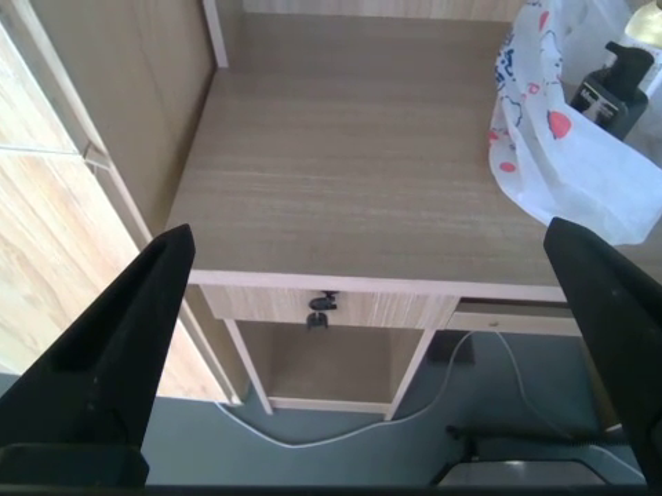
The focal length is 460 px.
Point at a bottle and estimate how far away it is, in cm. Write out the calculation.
Position in the image: (608, 101)
Opposite edges: (596, 70), (646, 104)
Size in pixels = sqrt((646 - 596)^2 + (104 - 70)^2) = 60 px
Actual size: about 5.9 cm
Depth = focal length * actual size / size in pixels = 460 * 5.9 / 60 = 45.2 cm
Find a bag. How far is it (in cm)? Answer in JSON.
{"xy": [578, 177], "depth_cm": 43.2}
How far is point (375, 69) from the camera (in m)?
0.626
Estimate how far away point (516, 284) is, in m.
0.439
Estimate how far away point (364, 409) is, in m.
1.032
